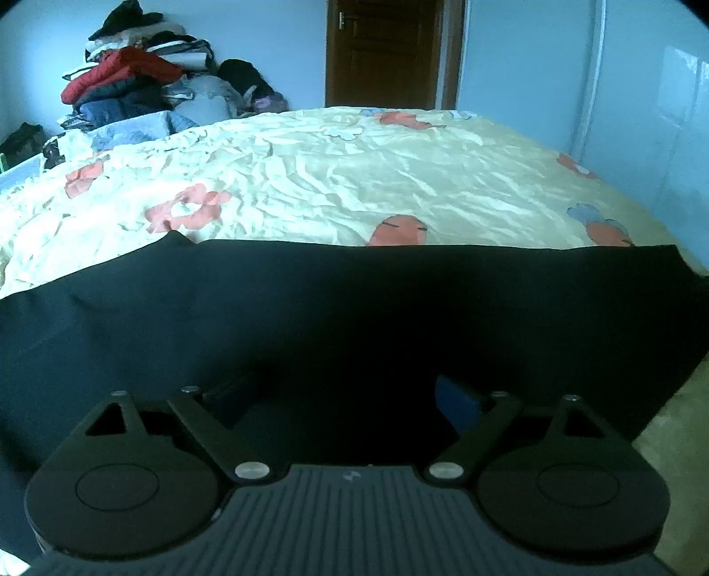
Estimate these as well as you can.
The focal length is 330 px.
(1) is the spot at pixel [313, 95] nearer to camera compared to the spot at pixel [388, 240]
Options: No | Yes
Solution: No
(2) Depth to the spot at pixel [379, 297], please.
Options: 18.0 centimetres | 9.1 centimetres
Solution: 18.0 centimetres
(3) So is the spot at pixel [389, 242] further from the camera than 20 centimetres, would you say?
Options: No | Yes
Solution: Yes
